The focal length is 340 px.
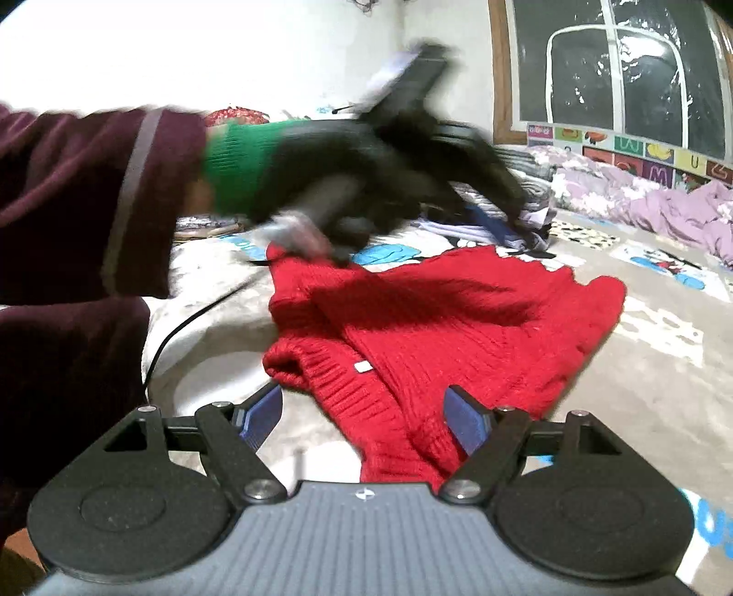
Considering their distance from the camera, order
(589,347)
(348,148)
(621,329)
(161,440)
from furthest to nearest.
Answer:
(621,329) → (589,347) → (348,148) → (161,440)

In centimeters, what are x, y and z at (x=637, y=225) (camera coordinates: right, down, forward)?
(105.3, -32.3, 96.0)

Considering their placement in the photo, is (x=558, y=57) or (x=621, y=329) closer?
(x=621, y=329)

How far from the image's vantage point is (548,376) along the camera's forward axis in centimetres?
18.0

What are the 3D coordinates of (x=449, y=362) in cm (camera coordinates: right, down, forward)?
(5.1, 3.1, 19.4)

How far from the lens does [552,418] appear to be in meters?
0.182

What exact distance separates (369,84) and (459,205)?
2201mm

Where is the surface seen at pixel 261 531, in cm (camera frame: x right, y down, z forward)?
(-1.6, 3.5, 4.4)

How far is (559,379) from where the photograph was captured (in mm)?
185

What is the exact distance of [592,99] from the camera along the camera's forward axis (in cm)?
120.3

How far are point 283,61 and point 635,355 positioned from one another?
2095 mm

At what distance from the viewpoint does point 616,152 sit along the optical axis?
3.902 feet

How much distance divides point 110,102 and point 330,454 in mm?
1904

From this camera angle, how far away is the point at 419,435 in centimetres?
14.6

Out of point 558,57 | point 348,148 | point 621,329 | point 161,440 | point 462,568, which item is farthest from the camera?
point 558,57

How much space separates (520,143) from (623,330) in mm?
1792

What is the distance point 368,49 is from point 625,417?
2447mm

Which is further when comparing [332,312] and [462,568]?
[332,312]

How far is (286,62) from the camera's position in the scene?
1558 mm

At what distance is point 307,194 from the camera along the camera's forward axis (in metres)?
0.192

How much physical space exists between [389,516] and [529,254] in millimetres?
532

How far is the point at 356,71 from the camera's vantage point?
182.4 cm
